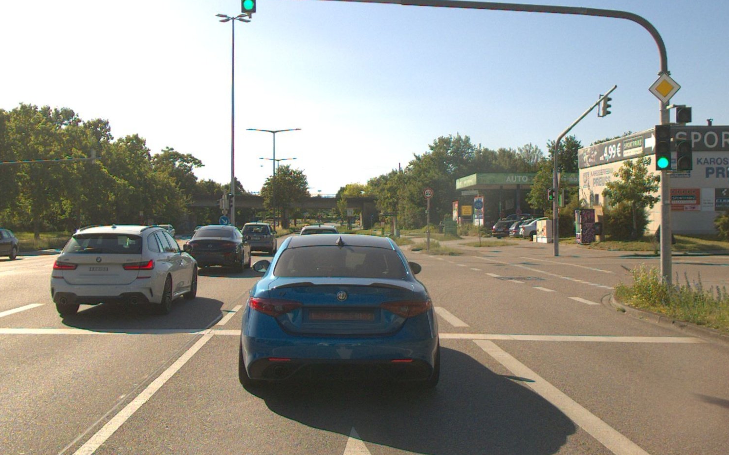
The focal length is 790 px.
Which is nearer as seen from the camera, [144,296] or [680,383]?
[680,383]

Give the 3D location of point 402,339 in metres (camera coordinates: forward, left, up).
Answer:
(6.47, -0.31, -0.88)

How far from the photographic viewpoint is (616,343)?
1055 centimetres

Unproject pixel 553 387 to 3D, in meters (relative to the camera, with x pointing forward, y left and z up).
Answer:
(7.67, -1.83, -1.48)

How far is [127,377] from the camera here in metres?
7.87

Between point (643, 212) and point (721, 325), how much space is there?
115 ft

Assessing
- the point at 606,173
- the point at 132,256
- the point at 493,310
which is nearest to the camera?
the point at 132,256

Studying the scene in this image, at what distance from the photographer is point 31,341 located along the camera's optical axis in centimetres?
1010

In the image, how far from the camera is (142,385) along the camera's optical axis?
746cm

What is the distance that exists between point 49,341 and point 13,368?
203 cm

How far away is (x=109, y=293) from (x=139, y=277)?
49cm

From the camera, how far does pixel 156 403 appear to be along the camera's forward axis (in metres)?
6.84

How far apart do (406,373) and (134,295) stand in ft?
22.0

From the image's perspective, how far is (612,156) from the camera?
53.6m

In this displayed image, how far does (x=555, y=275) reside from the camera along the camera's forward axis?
25.1 meters

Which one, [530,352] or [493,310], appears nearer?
[530,352]

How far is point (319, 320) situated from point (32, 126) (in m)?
71.5

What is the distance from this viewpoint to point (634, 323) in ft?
41.8

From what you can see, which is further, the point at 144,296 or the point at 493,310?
the point at 493,310

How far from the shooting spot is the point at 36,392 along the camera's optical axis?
282 inches

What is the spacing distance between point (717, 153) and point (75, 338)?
43529 mm

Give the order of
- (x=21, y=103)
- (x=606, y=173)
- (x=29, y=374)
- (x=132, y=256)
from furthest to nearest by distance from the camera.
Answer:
(x=21, y=103) > (x=606, y=173) > (x=132, y=256) > (x=29, y=374)

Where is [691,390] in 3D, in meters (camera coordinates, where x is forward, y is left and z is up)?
(7.70, -3.16, -1.50)
